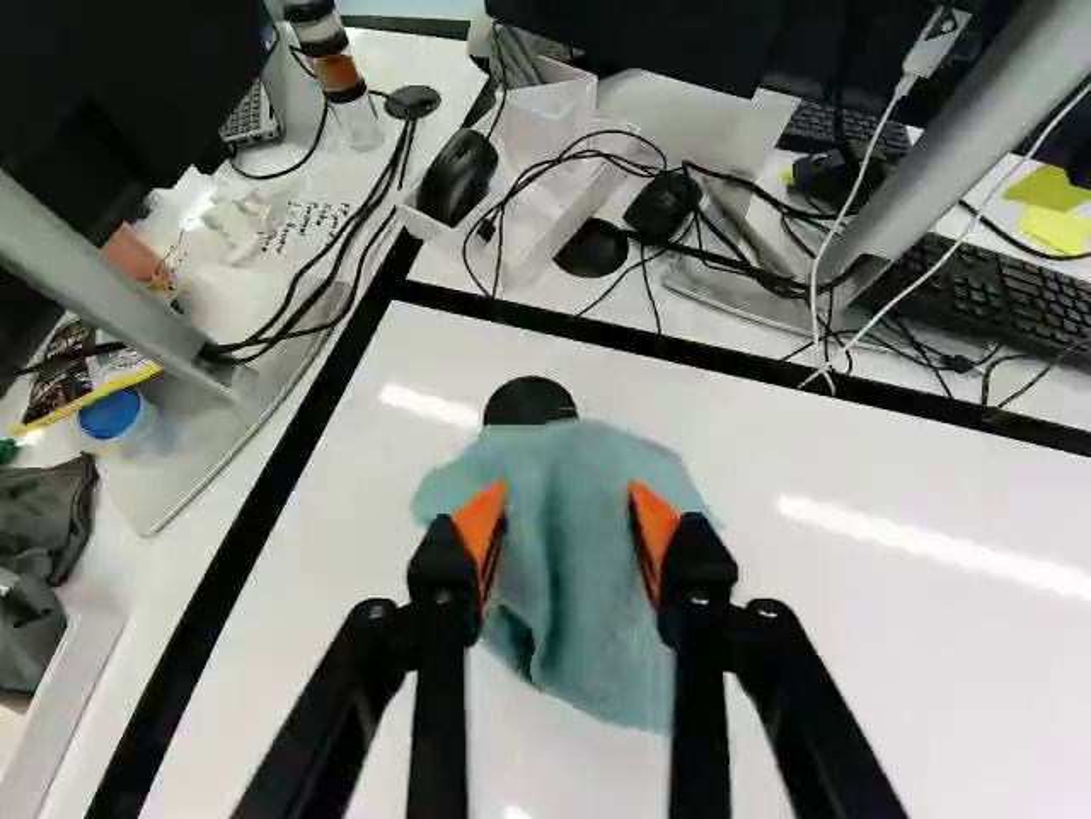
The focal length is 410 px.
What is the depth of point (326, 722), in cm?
9.1
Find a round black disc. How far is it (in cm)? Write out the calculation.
Location: (531, 401)
Opposite edges: (486, 402), (572, 397)
Size in pixels = √((572 − 486)² + (402 − 397)²) = 86 px
Real size ≈ 8.1 cm
Distance = focal length × real size ÷ size in pixels = 410 × 8.1 ÷ 86 = 38.6 cm
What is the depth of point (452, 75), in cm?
60.1
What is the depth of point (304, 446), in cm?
42.0
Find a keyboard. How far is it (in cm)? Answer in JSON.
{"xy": [1006, 299], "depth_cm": 40.2}
